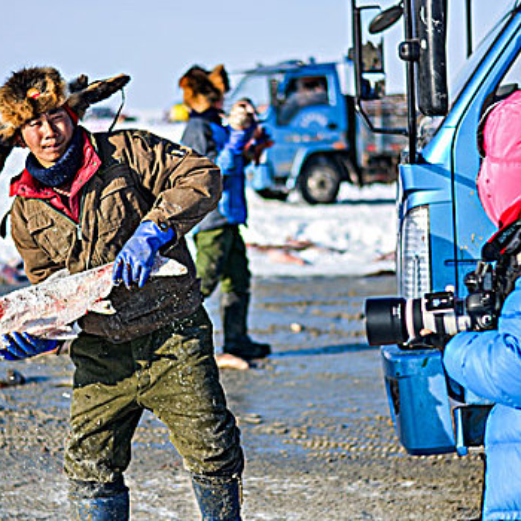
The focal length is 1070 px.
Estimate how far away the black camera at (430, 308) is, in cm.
264.8
